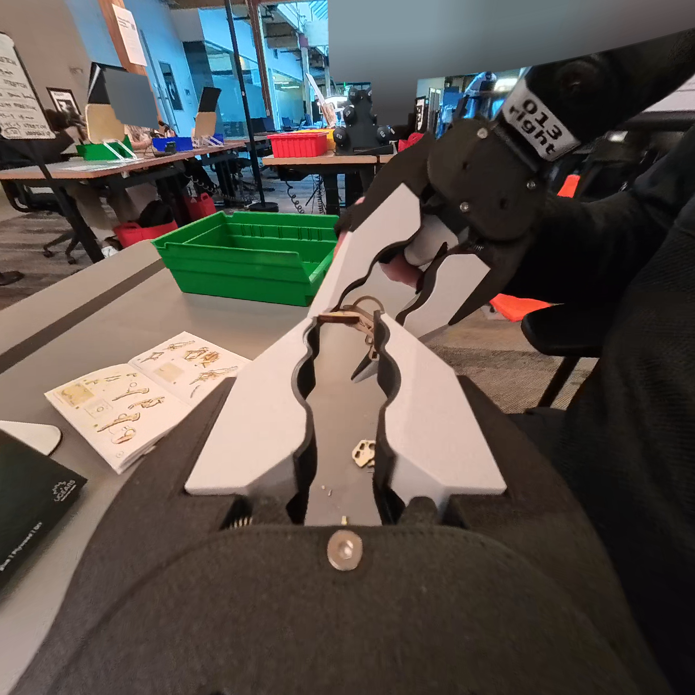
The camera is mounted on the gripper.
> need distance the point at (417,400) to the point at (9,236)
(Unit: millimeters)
approx. 5078 mm
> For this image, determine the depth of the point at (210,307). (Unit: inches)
approx. 20.7 in
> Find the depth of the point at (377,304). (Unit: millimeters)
approx. 512 mm
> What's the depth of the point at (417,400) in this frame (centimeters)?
approx. 8.4 cm
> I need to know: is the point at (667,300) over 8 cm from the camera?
yep
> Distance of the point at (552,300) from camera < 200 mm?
nope
